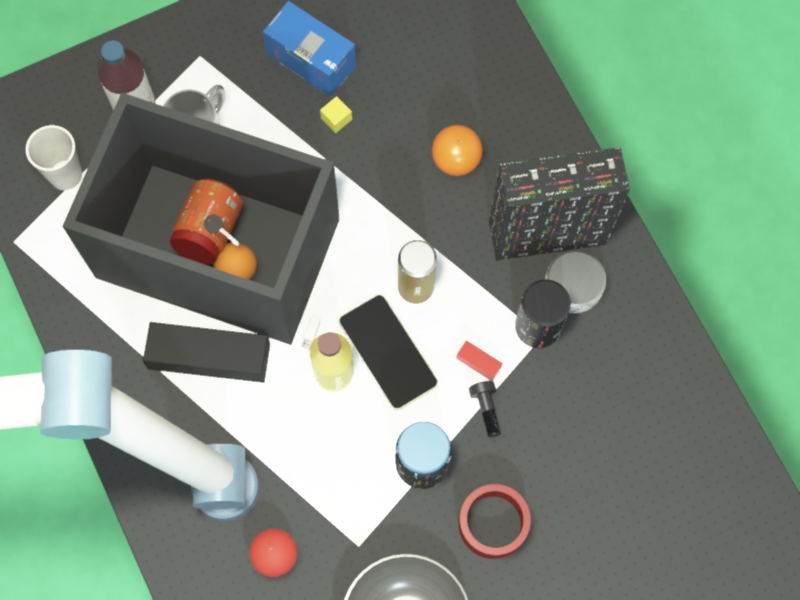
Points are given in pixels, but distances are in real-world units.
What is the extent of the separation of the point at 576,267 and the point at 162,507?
2.184 feet

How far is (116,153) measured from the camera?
6.355 feet

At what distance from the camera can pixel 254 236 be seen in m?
2.087

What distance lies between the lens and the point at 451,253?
82.09 inches

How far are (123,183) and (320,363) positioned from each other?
1.266ft

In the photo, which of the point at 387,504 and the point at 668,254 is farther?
the point at 668,254

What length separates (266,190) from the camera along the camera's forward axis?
2046mm

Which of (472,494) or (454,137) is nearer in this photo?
(472,494)

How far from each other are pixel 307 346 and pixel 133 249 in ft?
1.013

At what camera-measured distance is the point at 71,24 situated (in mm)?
3141

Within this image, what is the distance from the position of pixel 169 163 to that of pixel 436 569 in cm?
69.2

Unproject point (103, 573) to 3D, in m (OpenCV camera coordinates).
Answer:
(-0.575, 0.530, 2.800)

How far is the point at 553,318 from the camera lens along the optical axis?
1.930 m

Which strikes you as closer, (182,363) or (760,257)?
(182,363)

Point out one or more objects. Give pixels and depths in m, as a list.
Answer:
- can (579, 278): 2.039 m
- jar (422, 455): 1.879 m

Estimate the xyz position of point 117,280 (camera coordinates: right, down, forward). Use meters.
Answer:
(-0.398, -0.027, 2.035)

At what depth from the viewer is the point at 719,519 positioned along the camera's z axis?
1976mm

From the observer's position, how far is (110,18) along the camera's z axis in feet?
10.320
